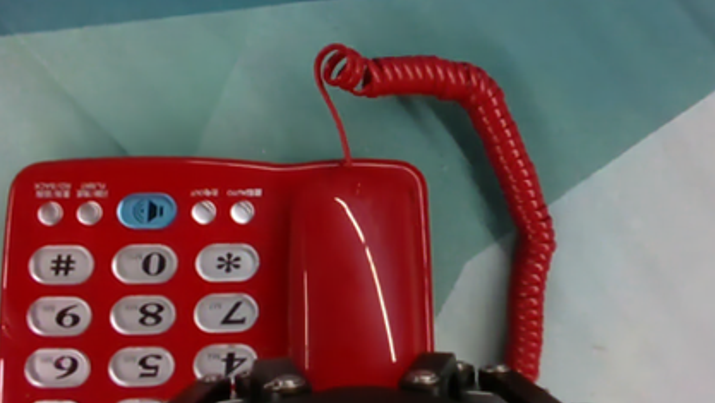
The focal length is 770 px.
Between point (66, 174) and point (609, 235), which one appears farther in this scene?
point (609, 235)

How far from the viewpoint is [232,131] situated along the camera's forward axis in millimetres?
314

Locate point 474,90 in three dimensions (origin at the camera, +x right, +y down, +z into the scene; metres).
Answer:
(0.046, -0.044, 0.300)

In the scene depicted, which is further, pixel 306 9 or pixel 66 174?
pixel 306 9

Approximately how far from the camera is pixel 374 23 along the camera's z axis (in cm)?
31.1

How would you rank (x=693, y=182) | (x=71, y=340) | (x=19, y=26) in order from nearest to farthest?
1. (x=71, y=340)
2. (x=19, y=26)
3. (x=693, y=182)

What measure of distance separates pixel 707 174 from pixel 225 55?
0.206 meters

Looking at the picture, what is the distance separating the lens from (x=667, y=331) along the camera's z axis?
1.092 ft

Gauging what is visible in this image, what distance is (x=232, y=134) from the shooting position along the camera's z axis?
314 mm

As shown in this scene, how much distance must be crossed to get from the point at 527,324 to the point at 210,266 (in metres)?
0.132

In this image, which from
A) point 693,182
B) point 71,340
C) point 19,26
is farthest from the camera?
point 693,182

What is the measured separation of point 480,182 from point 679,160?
0.084m

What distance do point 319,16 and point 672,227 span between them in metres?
0.172

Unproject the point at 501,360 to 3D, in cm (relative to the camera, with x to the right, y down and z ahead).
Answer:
(6.1, 6.7, 33.1)

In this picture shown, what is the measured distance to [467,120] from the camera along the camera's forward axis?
1.043 ft

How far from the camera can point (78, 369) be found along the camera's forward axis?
281 millimetres

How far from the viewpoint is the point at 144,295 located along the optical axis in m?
0.283

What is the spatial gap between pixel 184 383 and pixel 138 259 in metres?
0.047

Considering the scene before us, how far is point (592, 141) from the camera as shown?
1.054ft

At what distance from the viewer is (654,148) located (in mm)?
323

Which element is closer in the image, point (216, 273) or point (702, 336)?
point (216, 273)

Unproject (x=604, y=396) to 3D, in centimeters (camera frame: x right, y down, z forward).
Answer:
(10.5, 8.3, 33.5)

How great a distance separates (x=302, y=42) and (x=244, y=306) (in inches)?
4.24
